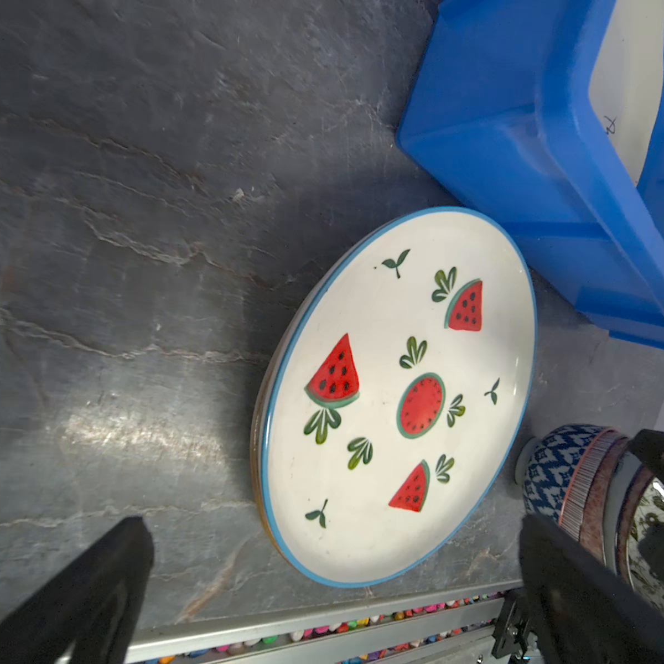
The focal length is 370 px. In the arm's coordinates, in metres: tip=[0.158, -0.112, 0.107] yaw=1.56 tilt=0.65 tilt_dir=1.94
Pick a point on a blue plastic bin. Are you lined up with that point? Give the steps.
Blue plastic bin: at (507, 144)
Going straight down, the gripper lands at: (197, 401)
Offset right in the picture ≈ 0.120 m
Offset up in the picture ≈ 0.105 m
Picture right, in the arm's axes = (cos(yaw), sin(yaw)) = (cos(1.56), sin(1.56)) = (0.011, 1.000)
Picture up, in the arm's axes = (-sin(yaw), cos(yaw)) = (-1.000, 0.011)
Move = offset right · picture right + offset up · picture up = 0.120 · (0.011, 1.000) + 0.105 · (-1.000, 0.011) = (-0.104, 0.121) m
Target = tip + move = (0.158, -0.112) + (-0.104, 0.121) = (0.054, 0.009) m
Length of the move = √((-0.104)² + 0.121²) = 0.160 m
Lined up (within 0.02 m)? 0.160 ≥ 0.02, so no
